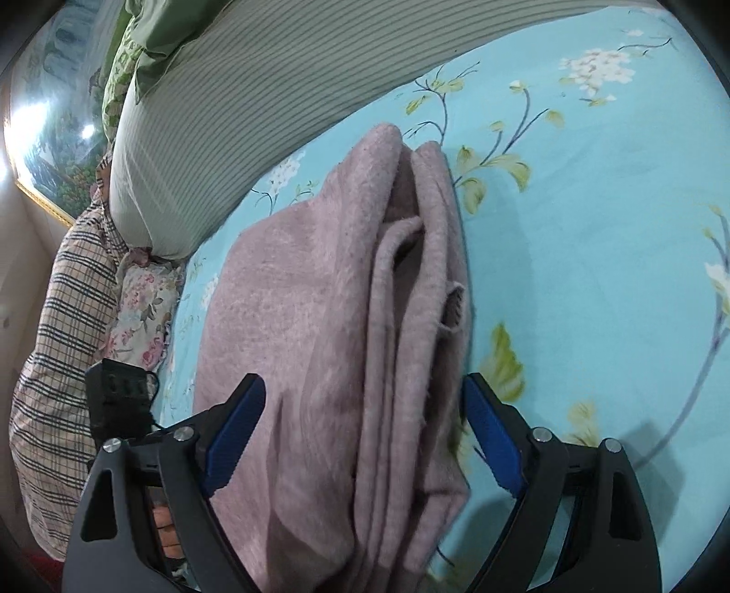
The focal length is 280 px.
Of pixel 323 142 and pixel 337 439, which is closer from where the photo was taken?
pixel 337 439

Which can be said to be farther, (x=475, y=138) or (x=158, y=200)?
(x=158, y=200)

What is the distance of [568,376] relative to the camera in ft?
0.214

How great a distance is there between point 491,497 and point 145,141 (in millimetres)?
617

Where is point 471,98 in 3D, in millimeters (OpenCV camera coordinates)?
(73, -136, 143)

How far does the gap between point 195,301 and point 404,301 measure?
1.596ft

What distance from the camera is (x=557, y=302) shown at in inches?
3.01

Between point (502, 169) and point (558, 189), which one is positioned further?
point (502, 169)

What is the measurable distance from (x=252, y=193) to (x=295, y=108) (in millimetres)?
152

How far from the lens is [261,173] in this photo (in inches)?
15.59

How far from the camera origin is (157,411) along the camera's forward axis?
1.538ft

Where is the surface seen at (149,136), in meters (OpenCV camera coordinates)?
(-0.376, -0.289, 0.323)

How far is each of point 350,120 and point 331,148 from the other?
0.134ft

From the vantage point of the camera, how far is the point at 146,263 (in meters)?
0.670

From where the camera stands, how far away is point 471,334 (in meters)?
0.097

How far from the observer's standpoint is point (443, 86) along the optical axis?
170 mm

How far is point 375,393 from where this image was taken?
8.0cm

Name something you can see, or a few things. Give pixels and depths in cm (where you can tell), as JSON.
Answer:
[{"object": "small flowered cloth", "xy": [141, 314], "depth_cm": 58.8}, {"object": "striped pillow", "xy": [256, 100], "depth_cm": 28.9}, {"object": "green cushion", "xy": [151, 41]}, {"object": "plaid cloth", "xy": [63, 319]}, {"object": "sweater", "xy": [319, 319]}]
